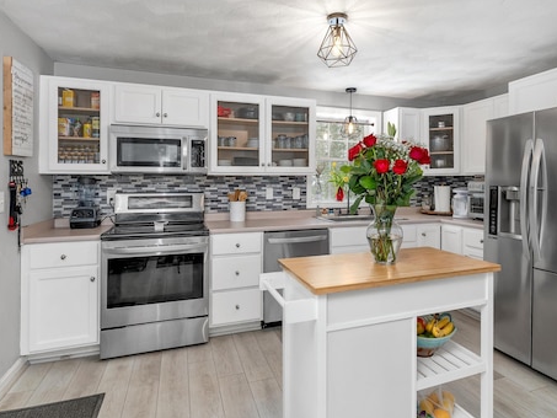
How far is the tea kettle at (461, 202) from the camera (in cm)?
388.1
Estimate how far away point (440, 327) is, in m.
1.684
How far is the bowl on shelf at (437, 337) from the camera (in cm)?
163.6
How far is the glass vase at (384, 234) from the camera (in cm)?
165.4
